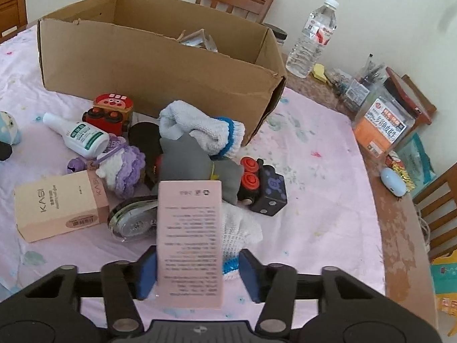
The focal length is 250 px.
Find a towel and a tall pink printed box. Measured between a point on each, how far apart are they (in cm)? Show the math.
Towel: pixel (198, 126), depth ≈ 21.5 cm
Tall pink printed box: pixel (189, 234), depth ≈ 12.9 cm
Offset in the image plane ≈ 8.1 cm
Depth offset = 21.5 - 12.9 = 8.6 cm
Total distance = √(offset in the image plane² + depth offset²) = √(8.1² + 8.6²) = 11.8 cm
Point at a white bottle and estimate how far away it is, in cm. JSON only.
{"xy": [81, 136], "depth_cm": 21.8}
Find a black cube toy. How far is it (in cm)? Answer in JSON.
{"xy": [261, 189], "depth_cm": 22.7}
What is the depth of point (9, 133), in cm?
18.5
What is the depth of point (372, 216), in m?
0.293
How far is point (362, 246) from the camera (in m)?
0.256
